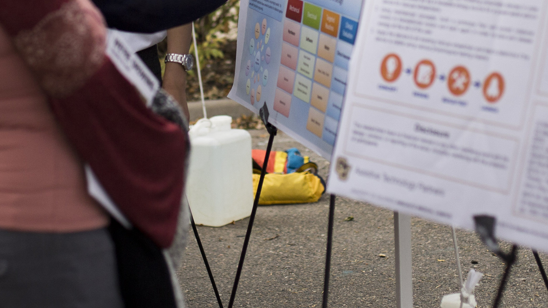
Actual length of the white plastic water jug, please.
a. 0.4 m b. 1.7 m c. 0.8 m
a
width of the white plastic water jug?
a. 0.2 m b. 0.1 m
a
